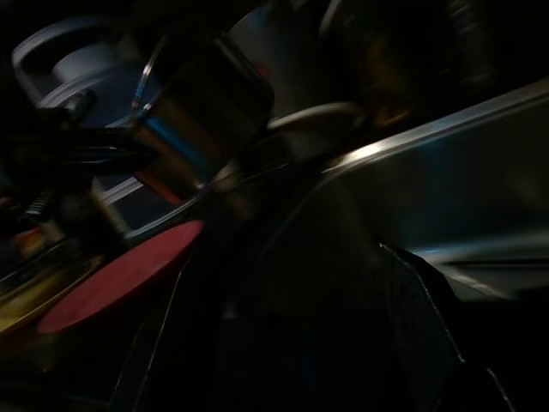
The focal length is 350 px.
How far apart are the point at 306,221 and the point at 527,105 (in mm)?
294

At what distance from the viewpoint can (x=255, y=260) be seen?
15.69 inches

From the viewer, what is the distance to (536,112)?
0.392m

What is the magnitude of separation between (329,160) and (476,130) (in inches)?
8.39

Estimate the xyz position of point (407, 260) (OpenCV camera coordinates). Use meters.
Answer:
(0.036, 0.017, 0.094)

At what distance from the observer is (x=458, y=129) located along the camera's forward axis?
0.440m

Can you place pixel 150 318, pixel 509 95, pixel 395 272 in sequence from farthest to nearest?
pixel 509 95 > pixel 395 272 > pixel 150 318

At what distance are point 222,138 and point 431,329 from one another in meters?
0.253

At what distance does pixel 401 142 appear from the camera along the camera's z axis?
0.480 m

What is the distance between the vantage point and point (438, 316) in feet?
0.240

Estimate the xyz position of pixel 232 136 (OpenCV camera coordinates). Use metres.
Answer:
(-0.036, -0.055, 0.306)

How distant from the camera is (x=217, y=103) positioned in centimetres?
28.9

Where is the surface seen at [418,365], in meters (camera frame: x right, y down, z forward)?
(0.034, 0.039, 0.081)

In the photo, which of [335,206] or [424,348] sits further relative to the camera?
[335,206]

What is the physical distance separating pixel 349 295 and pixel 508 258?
20.9cm

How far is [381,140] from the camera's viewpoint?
1.695 ft

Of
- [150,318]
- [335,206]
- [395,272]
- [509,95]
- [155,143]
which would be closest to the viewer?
[150,318]

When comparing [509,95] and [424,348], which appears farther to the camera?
[509,95]

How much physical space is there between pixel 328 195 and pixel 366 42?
22.7cm

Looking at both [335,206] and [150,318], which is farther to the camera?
[335,206]

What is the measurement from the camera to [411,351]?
85 millimetres

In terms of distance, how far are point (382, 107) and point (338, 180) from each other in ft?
0.430

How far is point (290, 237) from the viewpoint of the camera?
0.453m
